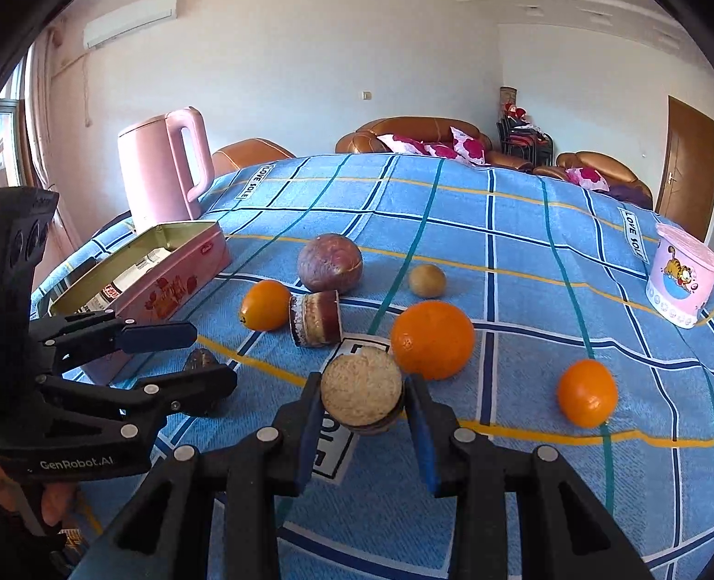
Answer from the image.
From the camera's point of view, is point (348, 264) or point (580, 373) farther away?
point (348, 264)
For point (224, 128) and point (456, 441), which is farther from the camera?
point (224, 128)
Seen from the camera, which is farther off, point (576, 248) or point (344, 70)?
point (344, 70)
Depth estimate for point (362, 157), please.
about 43.1 cm
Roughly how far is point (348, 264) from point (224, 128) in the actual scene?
about 237.6 cm
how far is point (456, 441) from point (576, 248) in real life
about 31.9 cm
